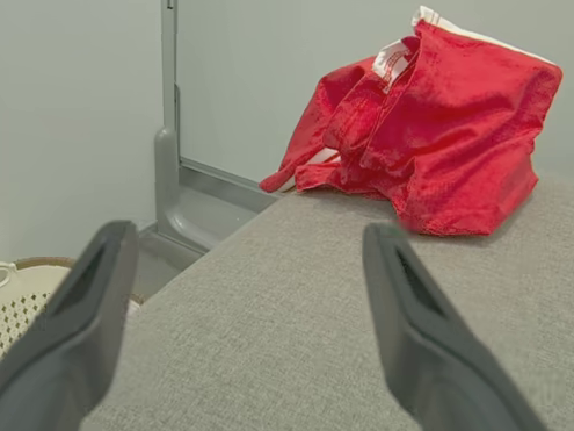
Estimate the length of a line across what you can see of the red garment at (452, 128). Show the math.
Real span ≈ 18.7 cm
Opposite edges: (315, 91), (532, 150)
Span in pixels = sqrt((532 - 315)^2 + (150 - 91)^2) = 225 px
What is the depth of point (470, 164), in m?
0.403
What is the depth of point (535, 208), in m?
0.453
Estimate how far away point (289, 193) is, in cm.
55.0
